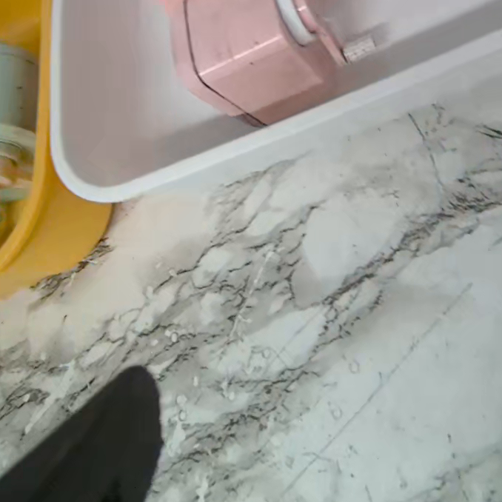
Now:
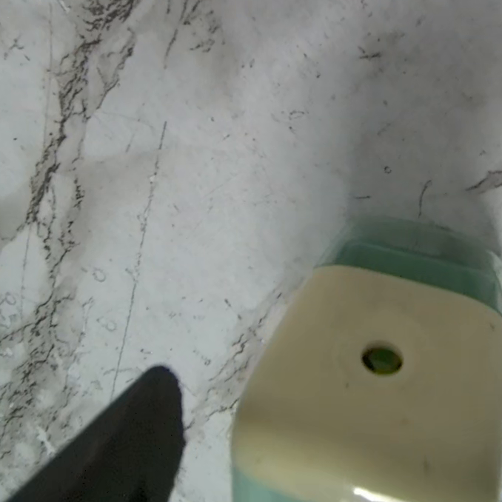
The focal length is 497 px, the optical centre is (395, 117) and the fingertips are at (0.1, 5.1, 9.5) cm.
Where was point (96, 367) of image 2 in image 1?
[300, 445]
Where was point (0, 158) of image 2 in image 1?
[334, 252]
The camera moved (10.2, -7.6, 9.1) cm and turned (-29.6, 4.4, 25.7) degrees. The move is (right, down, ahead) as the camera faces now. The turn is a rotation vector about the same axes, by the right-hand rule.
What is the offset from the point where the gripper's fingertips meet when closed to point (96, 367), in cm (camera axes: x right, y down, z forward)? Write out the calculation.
Match in image 1: (300, 445)
Lens distortion: small
Without the rotation = (300, 445) rotated by (29.6, -4.4, -25.7) degrees = (356, 172)
Disparity in x = 356 - 96 = 260 px
Pixels from centre = 356 - 395 = -39 px
Depth = (focal length * move right - pixels from centre * move ahead) / disparity = (497 * 10.2 - (-39) * 9.1) / 260 = (5069.4 - (-354.9)) / 260 = 5424.3 / 260 = 20.9 cm
Right of the camera: about -12.6 cm
Down from the camera: about 9.8 cm
Offset = (right, down, depth) - fingertips = (-12.6, 9.8, 20.9) - (0.1, 5.1, 9.5) = (-12.7, 4.7, 11.4) cm
Is that point where the fingertips would close? no
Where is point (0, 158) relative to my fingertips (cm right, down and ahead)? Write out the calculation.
Match in image 1: (334, 252)
Lens distortion: small
Without the rotation = (334, 252) rotated by (29.6, -4.4, -25.7) degrees = (304, 20)
Disparity in x = 304 - 0 = 304 px
Pixels from centre = 304 - 395 = -91 px
Depth = (focal length * move right - pixels from centre * move ahead) / disparity = (497 * 10.2 - (-91) * 9.1) / 304 = (5069.4 - (-828.1)) / 304 = 5897.5 / 304 = 19.4 cm
Right of the camera = (x - centre x) * depth / focal length = (0 - 395) * 19.4 / 497 = -15.4 cm
Down from the camera = (y - centre y) * depth / focal length = (158 - 117) * 19.4 / 497 = 1.6 cm
Offset = (right, down, depth) - fingertips = (-15.4, 1.6, 19.4) - (0.1, 5.1, 9.5) = (-15.5, -3.5, 9.9) cm
Is that point where the fingertips would close? no
